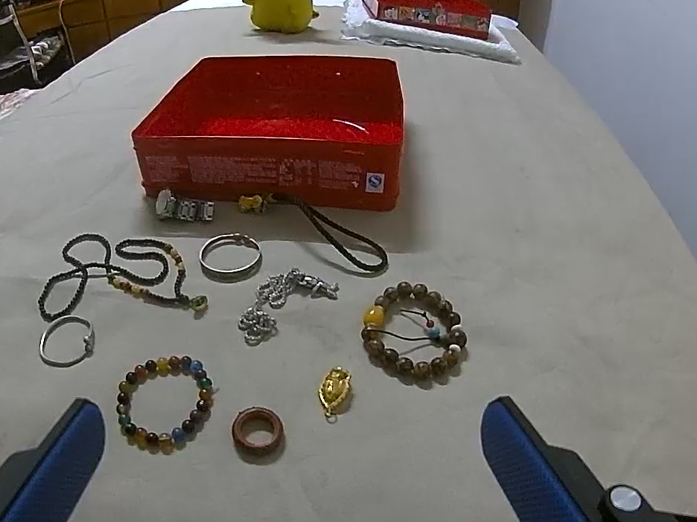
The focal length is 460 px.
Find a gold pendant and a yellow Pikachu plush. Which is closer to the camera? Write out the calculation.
Gold pendant: pixel (335, 389), depth ≈ 26.7 cm
Yellow Pikachu plush: pixel (281, 7), depth ≈ 78.2 cm
Depths: 26.7 < 78.2
Answer: gold pendant
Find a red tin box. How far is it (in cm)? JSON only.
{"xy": [348, 144], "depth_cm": 36.1}
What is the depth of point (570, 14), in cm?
155.9
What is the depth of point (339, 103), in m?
0.550
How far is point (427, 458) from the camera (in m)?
0.239
